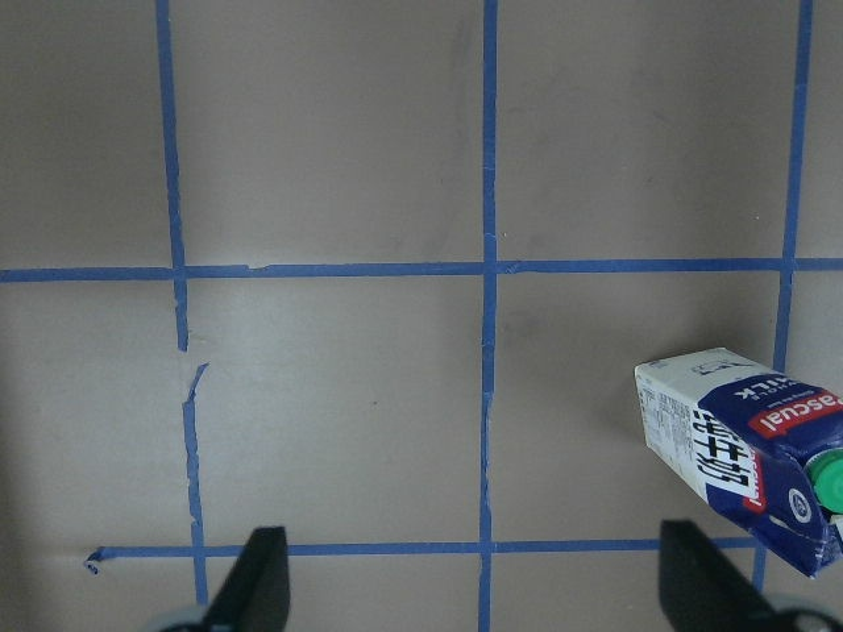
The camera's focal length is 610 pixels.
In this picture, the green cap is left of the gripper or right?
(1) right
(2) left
(1)

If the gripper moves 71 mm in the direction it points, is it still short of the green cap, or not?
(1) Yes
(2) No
(1)

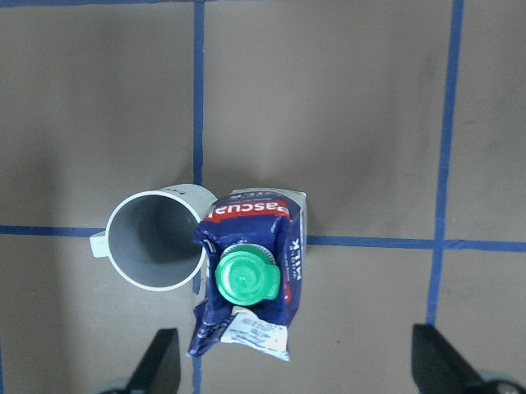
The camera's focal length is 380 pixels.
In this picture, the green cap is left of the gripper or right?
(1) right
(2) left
(2)

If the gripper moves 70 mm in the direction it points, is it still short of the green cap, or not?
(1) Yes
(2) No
(2)

